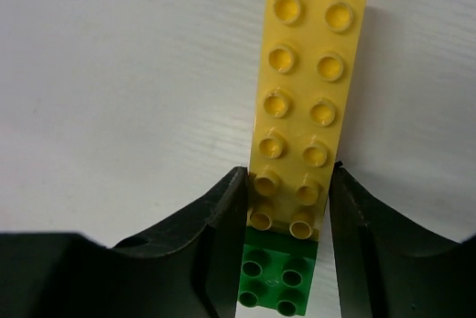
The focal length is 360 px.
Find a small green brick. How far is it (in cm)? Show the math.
Position in the image: (277, 260)
Edge pixels: (268, 307), (283, 234)
Apparent size = √((283 − 268)² + (307 − 234)²) = 75 px
Physical size ≈ 3.1 cm
Depth = focal length × physical size / apparent size = 360 × 3.1 / 75 = 14.9 cm
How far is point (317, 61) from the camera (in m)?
0.115
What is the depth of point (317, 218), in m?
0.139
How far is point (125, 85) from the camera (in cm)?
17.1
